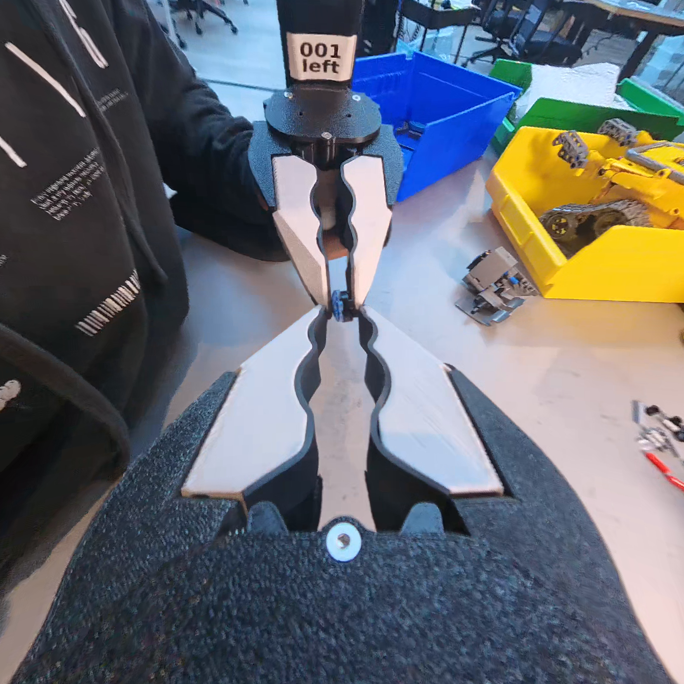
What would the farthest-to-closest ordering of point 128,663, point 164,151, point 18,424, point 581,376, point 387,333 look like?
point 164,151
point 581,376
point 18,424
point 387,333
point 128,663

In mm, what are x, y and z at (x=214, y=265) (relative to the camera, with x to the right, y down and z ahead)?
(-134, -81, 333)

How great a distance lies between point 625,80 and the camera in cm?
60.4

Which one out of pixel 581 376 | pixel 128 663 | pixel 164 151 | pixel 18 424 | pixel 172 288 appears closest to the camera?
pixel 128 663

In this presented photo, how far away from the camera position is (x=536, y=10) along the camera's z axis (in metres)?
2.40

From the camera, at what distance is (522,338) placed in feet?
1.03

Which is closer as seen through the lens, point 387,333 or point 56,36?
point 387,333

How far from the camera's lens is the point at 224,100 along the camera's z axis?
2.29 m

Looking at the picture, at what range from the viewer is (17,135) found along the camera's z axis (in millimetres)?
152

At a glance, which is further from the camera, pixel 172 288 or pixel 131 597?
pixel 172 288

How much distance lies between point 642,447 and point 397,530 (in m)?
0.22

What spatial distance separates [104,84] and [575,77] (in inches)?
28.84

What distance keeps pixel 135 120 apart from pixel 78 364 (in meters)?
0.19

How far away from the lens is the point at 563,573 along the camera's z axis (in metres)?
0.05

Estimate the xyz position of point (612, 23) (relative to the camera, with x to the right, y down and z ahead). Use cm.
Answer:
(207.4, -244.5, 234.2)

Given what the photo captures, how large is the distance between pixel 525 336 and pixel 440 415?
0.29m

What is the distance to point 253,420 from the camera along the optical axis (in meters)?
0.08

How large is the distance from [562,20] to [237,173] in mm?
3452

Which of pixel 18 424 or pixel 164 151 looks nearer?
pixel 18 424

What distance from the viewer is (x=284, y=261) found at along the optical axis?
349 millimetres

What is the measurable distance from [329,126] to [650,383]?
0.36 meters

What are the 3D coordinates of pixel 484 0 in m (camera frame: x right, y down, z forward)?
(1.830, -4.369, 3.930)

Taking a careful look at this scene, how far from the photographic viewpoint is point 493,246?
40.4 centimetres
